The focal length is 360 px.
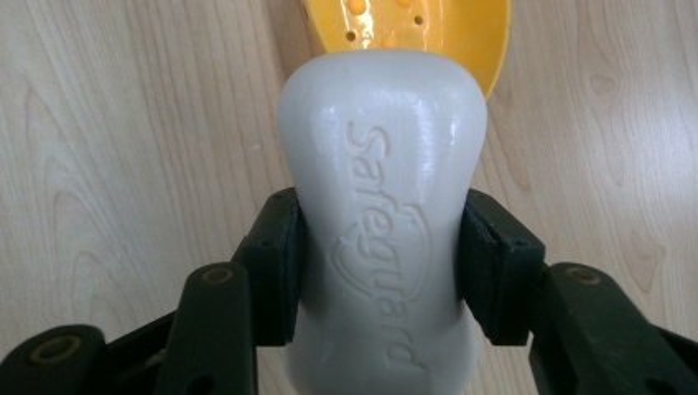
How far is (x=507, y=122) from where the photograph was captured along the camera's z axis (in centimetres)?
18.9

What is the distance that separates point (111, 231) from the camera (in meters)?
0.165

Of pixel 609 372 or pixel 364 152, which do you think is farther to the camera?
pixel 364 152

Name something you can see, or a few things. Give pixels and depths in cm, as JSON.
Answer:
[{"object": "dish", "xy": [412, 28], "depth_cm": 16.9}]

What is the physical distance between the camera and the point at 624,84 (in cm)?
19.7

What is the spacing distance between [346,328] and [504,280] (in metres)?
0.034

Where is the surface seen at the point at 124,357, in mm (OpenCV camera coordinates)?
(-39, 28, 62)

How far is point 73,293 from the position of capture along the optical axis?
0.539 ft

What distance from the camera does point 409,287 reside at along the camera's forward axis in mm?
75

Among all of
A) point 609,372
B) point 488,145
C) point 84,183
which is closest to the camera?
point 609,372

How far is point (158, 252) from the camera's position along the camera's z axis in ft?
0.554

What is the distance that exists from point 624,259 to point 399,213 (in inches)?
7.84

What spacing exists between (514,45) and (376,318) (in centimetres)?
17.4

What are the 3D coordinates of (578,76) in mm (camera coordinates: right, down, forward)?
(125, -66, 193)

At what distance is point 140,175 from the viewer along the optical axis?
16.6 cm

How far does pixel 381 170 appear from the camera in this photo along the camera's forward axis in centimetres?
7.2

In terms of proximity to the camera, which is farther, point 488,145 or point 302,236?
point 488,145

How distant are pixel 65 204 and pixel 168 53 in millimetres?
84
